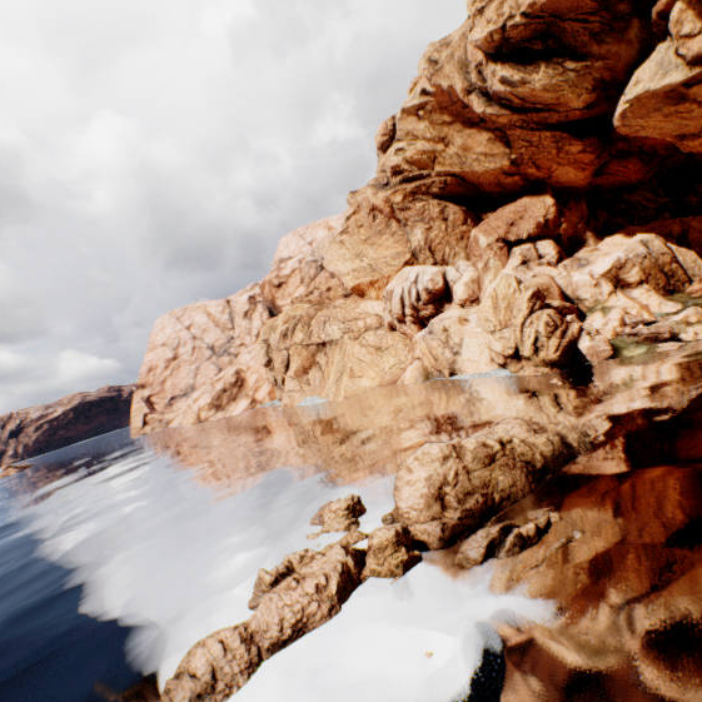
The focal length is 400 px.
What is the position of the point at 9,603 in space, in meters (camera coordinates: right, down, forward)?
(-15.69, 11.66, 18.91)

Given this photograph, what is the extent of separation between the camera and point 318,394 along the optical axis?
5676cm

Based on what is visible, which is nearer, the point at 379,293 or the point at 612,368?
the point at 612,368

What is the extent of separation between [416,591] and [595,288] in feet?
108

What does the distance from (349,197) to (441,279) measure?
21762 mm

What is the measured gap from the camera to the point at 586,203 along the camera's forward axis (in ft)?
155

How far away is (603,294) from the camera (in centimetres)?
3387

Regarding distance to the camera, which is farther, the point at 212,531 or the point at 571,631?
the point at 212,531

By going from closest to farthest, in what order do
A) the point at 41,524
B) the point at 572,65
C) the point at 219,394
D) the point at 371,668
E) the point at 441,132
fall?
the point at 371,668 < the point at 572,65 < the point at 41,524 < the point at 441,132 < the point at 219,394

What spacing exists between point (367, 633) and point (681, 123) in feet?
124

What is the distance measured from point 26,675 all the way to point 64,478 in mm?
52389

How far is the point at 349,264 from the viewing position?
208 ft

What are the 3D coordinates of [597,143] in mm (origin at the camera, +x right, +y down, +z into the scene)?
(22076, -18530, 35204)

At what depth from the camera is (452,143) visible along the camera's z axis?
146 ft

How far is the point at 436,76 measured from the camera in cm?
3867

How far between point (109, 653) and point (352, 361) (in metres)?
42.5

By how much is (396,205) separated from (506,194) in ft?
45.3

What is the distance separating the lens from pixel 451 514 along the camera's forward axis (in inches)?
509

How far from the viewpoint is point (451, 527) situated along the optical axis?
12.4 m

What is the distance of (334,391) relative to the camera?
53137mm

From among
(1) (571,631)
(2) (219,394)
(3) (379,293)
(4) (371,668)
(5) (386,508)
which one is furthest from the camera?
(2) (219,394)

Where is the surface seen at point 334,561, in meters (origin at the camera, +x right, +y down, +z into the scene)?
(-0.48, 6.52, 12.32)

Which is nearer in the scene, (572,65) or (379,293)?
(572,65)
